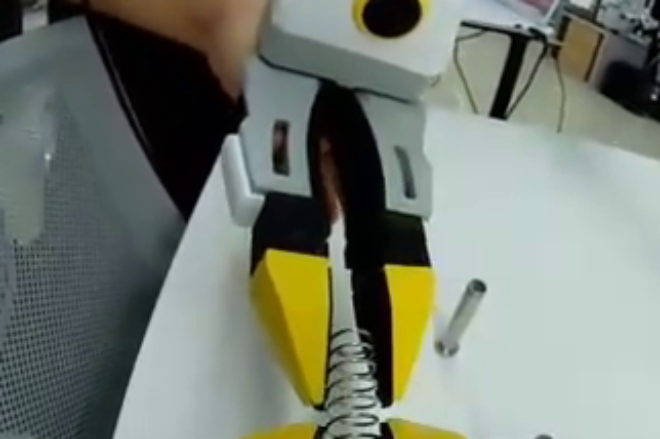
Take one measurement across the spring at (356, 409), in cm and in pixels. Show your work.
Actual size ≈ 1.6 cm
Edge pixels: (324, 409), (378, 409)
Size in the image = 378 − 324 = 54 px
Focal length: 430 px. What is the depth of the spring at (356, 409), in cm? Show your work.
Distance from the camera = focal length × actual size ÷ size in the image = 430 × 1.6 ÷ 54 = 12.7 cm
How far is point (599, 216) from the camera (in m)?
0.440
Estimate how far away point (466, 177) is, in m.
0.453
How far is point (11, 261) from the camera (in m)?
0.195
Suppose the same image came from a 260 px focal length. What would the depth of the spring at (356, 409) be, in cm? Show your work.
Distance from the camera = focal length × actual size ÷ size in the image = 260 × 1.6 ÷ 54 = 7.7 cm
